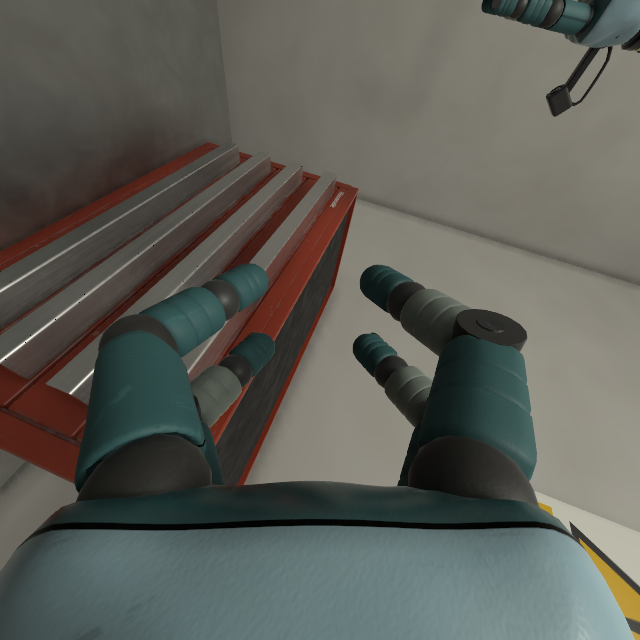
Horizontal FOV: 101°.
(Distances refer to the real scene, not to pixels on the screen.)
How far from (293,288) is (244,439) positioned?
0.23 metres

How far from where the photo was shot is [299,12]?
82.4 cm

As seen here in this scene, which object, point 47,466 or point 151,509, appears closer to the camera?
point 151,509

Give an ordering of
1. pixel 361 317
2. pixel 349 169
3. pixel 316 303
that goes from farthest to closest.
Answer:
pixel 349 169, pixel 361 317, pixel 316 303

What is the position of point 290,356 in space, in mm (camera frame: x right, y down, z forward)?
(-58, 72, 525)

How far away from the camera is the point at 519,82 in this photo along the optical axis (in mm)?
779

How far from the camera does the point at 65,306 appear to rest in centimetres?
25.5

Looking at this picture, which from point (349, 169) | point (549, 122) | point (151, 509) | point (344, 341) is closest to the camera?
point (151, 509)

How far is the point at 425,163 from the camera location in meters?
1.00

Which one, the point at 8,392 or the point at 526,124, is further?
the point at 526,124

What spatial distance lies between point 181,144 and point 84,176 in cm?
21.3

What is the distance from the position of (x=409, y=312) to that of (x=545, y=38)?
1128mm

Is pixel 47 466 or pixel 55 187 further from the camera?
pixel 55 187

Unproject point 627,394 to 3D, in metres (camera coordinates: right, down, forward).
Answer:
(0.842, 0.204, 0.725)

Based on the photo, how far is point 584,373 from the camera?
75.0cm

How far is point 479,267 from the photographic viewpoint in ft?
3.26

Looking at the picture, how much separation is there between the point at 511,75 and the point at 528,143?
0.678 ft

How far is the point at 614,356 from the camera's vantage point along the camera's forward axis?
806mm

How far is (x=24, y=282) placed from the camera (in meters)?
0.27

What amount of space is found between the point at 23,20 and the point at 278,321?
0.42 m

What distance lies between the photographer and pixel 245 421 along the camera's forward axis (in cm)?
35.5

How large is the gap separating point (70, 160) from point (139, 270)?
0.690 ft

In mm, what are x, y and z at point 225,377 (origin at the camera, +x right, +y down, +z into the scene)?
(-38, 23, 108)
